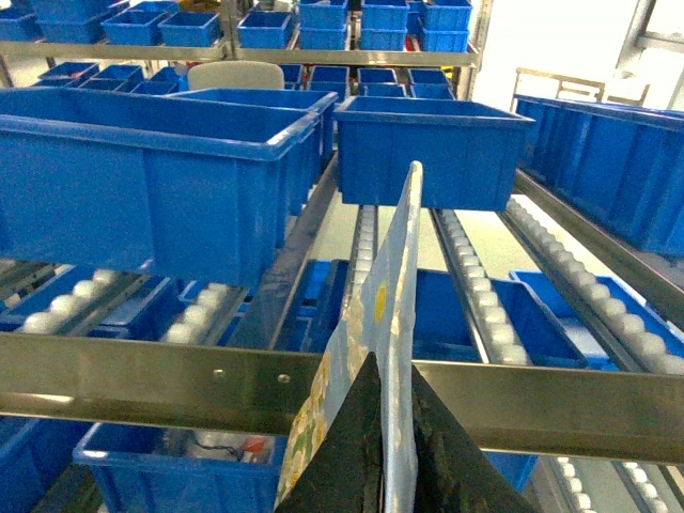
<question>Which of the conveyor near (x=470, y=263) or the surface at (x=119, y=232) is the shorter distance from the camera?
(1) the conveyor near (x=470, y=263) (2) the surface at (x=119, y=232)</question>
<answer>2</answer>
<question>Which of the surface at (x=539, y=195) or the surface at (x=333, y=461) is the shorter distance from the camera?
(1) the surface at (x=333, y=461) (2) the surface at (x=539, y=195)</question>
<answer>1</answer>
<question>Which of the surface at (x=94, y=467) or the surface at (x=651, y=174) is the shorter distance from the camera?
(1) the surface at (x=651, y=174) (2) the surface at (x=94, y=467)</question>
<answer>1</answer>
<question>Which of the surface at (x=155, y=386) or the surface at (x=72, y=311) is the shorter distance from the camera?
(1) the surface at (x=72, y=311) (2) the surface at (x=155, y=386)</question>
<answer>2</answer>
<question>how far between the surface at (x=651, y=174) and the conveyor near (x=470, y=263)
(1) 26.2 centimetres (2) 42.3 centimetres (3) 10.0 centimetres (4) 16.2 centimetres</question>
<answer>1</answer>
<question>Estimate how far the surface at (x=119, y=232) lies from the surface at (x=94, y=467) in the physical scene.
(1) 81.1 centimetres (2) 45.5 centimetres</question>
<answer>2</answer>
